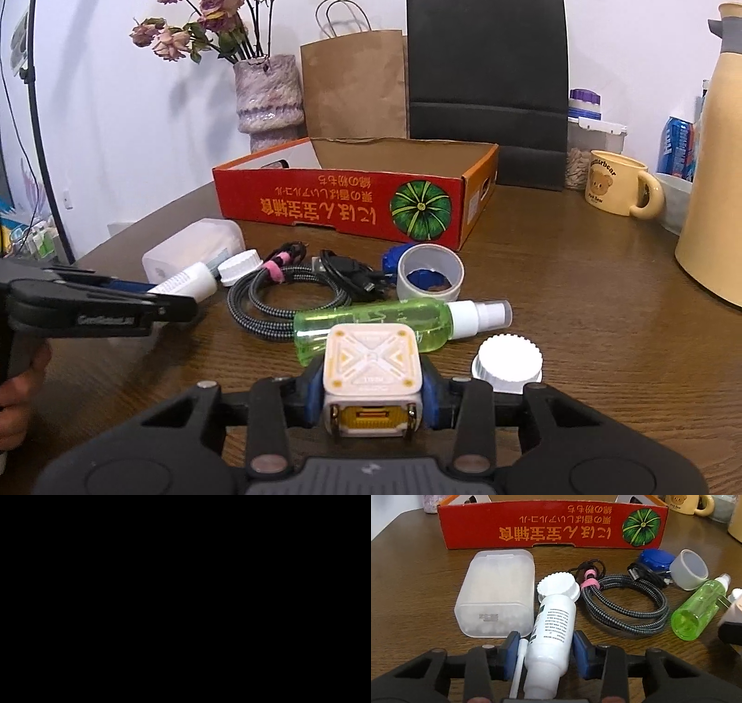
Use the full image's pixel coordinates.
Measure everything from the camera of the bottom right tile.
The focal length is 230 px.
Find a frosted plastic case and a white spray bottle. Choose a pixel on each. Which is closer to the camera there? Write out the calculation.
Frosted plastic case: pixel (497, 594), depth ≈ 18.3 cm
White spray bottle: pixel (553, 629), depth ≈ 13.9 cm
Comparison: 13.9 < 18.3
Closer: white spray bottle
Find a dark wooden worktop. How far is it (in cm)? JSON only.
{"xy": [394, 571], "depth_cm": 28.3}
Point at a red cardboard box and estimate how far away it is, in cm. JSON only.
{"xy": [553, 528], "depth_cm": 30.7}
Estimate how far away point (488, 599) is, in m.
0.178
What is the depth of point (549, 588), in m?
0.213
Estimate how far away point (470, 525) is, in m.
0.302
